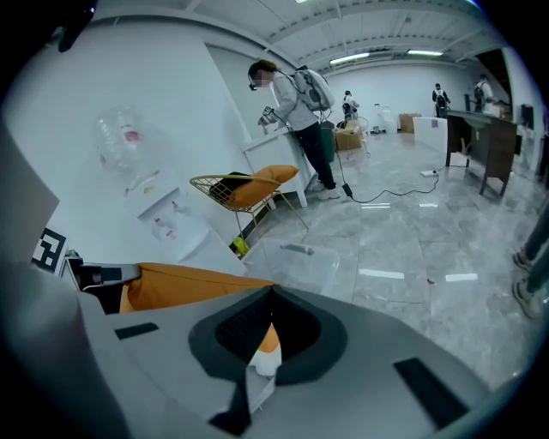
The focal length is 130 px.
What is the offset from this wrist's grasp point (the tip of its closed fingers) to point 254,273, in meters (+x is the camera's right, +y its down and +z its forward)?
(-0.111, 0.232, 0.576)

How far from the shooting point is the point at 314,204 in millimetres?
1312

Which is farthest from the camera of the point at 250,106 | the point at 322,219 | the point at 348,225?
the point at 250,106

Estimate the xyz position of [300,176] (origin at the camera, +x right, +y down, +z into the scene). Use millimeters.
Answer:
(253, -471, 1259)

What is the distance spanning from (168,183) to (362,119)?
5119mm

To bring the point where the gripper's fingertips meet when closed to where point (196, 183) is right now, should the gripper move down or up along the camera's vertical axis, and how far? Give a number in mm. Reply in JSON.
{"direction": "up", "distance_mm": 278}

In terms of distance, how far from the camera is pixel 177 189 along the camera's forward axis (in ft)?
1.77

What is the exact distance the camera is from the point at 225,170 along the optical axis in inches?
41.96

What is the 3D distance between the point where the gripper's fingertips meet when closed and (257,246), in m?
0.59

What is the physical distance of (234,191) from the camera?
1.800ft

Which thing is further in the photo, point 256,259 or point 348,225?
point 348,225

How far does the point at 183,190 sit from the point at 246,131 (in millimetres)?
1091

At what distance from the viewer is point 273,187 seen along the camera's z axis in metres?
0.65

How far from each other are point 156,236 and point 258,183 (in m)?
0.55

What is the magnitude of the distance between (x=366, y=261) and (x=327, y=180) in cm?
84.6

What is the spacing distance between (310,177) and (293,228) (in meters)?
0.77

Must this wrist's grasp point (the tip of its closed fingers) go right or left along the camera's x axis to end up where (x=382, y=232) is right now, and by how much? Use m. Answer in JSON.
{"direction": "right", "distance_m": 0.722}

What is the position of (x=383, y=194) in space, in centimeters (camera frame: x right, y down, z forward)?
(101.5, -26.9, 100.6)

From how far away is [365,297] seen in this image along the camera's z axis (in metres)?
0.50

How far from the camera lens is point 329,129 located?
179.9 cm

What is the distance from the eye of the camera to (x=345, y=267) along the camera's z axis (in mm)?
674

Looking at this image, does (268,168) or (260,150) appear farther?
(260,150)

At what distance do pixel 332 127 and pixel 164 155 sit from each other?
3830mm

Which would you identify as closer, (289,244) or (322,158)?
(289,244)

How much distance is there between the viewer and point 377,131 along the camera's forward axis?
10.975 ft

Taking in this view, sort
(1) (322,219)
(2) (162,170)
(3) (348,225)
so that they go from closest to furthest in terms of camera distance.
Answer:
(2) (162,170) → (3) (348,225) → (1) (322,219)

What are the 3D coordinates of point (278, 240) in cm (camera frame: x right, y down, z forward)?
(1.3, 9.3, 66.0)
